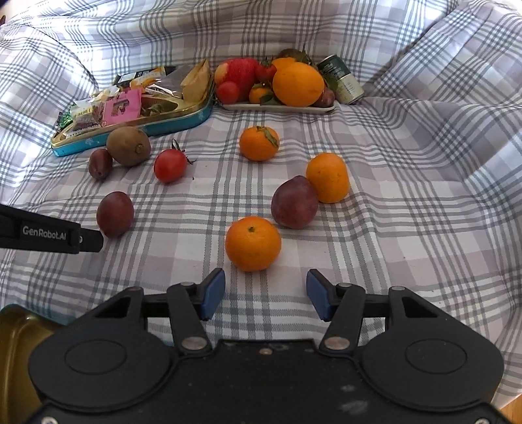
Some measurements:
Quick one: tapping the plum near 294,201 to move it farther from the kiwi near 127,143. right or left side, as seen in the image?
left
In a list sorted by decreasing x-coordinate, would an object exactly at the image centre come after or before the kiwi?
before
If the plaid cloth near 430,215 were shoved to the left across the picture, would it head toward the middle or the edge?
the middle
